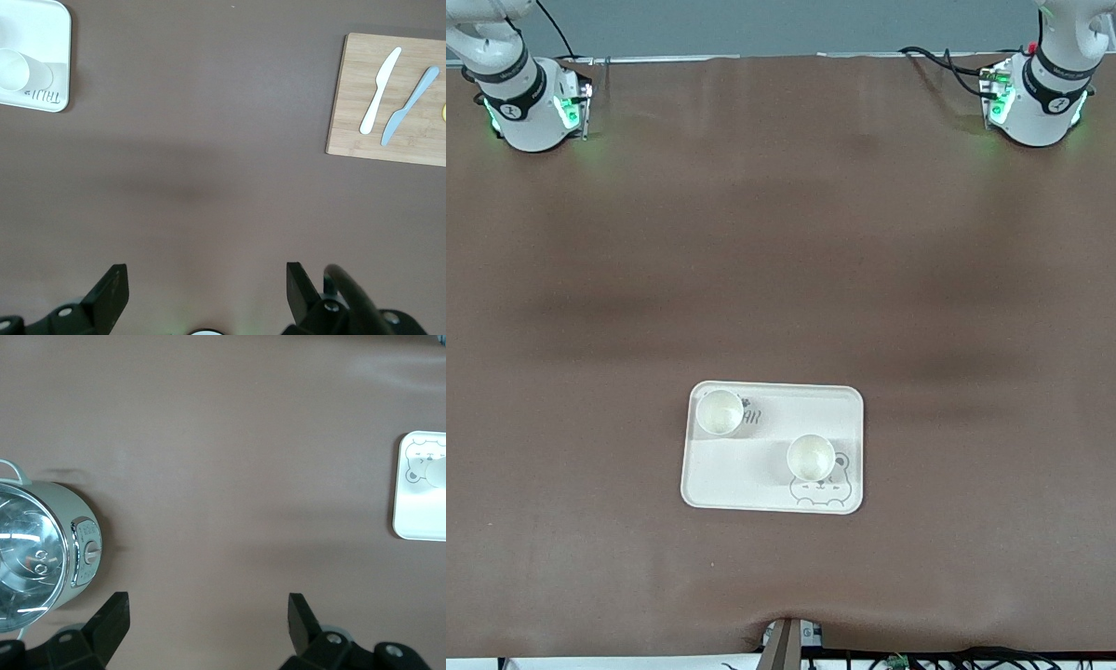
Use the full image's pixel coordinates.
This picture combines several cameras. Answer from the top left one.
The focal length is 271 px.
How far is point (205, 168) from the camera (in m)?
0.598
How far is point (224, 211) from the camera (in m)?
0.616
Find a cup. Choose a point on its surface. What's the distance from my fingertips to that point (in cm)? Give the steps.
Where the fingertips would meet: pixel (206, 266), depth: about 16.4 cm
Cup: pixel (14, 70), depth: about 53.4 cm
Forward = object depth - fingertip depth = 53.4 - 16.4 = 37.0 cm
Right of the fingertips: about -40.9 cm
Down from the fingertips: about -25.6 cm
Distance = sqrt(forward^2 + right^2 + down^2) = sqrt(37.0^2 + (-40.9)^2 + (-25.6)^2) = 60.8 cm
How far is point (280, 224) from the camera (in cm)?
61.6
